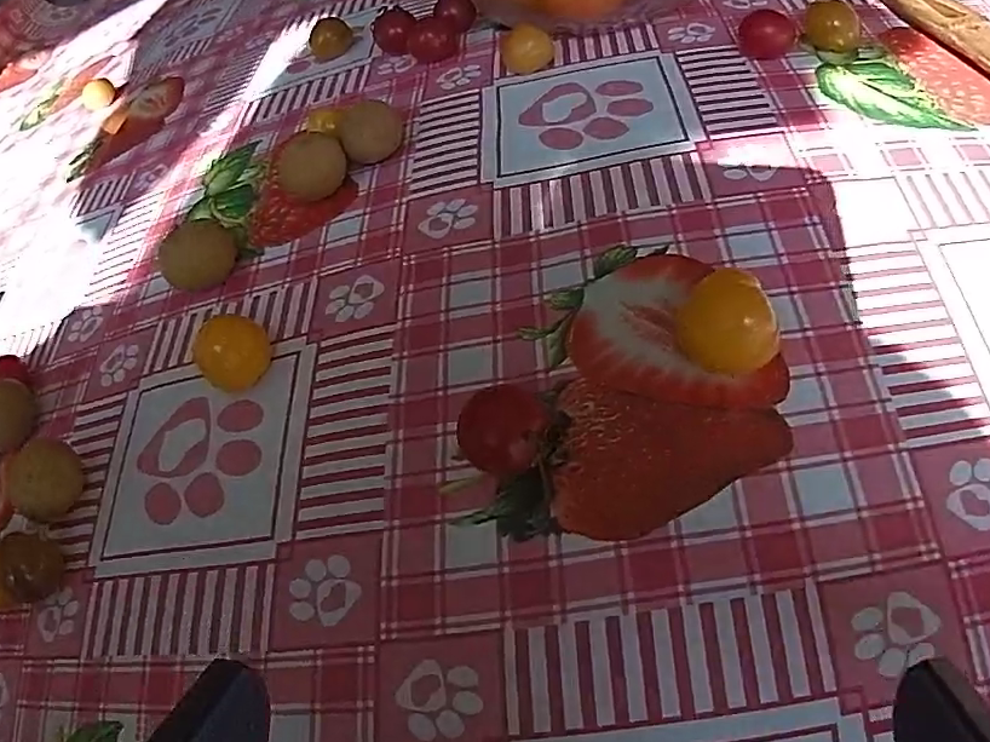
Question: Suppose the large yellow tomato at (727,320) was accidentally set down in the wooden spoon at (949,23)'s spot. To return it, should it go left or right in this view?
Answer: left

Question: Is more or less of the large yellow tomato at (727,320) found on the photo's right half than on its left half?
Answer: more

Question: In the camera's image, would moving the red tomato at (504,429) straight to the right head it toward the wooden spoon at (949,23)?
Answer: yes

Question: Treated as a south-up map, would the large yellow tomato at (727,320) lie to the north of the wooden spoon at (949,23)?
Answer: yes

